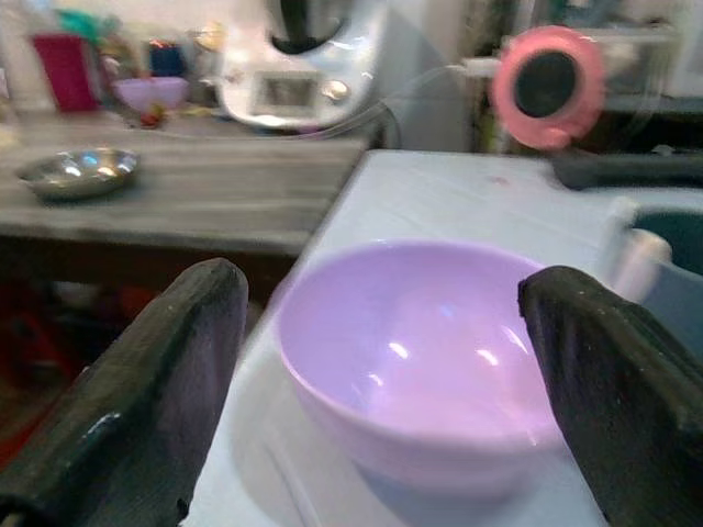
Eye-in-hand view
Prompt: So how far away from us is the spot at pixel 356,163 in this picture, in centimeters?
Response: 64.6 centimeters

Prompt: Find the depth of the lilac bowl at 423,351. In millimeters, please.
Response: 254 millimeters

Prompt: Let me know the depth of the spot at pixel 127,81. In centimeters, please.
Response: 94.2 centimeters

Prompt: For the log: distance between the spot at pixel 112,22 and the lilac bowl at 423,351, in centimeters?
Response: 113.7 centimeters

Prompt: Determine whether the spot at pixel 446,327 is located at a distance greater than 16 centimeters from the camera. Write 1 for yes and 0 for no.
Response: 1

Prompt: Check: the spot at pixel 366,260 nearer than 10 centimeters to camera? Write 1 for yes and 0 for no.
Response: 0

